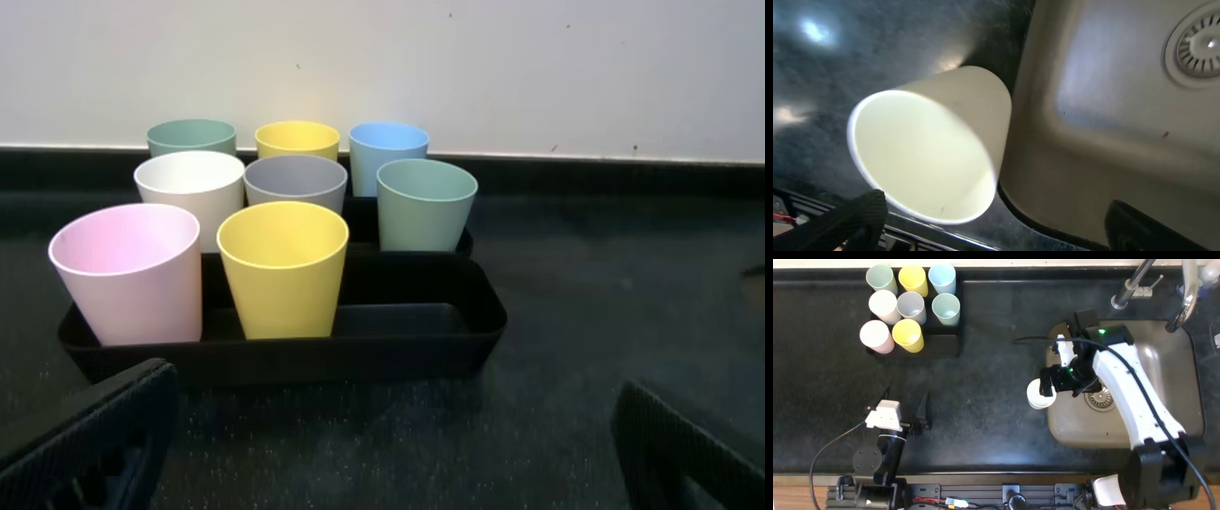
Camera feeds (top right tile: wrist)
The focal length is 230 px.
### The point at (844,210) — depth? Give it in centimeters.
Approximately 7 centimeters.

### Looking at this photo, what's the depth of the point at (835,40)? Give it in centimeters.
Approximately 20 centimeters.

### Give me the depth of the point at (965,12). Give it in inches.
Approximately 6 inches.

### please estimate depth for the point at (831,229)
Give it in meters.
Approximately 0.07 meters.

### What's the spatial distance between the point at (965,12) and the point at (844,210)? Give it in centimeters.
Approximately 14 centimeters.

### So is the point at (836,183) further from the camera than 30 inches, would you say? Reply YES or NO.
NO.

